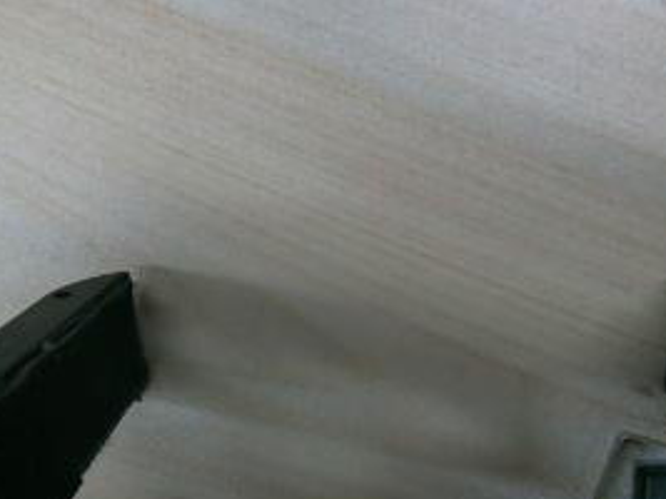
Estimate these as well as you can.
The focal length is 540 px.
Would you say the point at column 140, row 395 sits under 54 mm away from the camera?
=> No
dist the point at column 288, row 485 to the point at column 58, row 373? Tell me briefly.
=> Approximately 54 mm.
Compute the depth of the point at column 288, row 485 in camera coordinates. Tell me briefly.
=> About 103 mm.
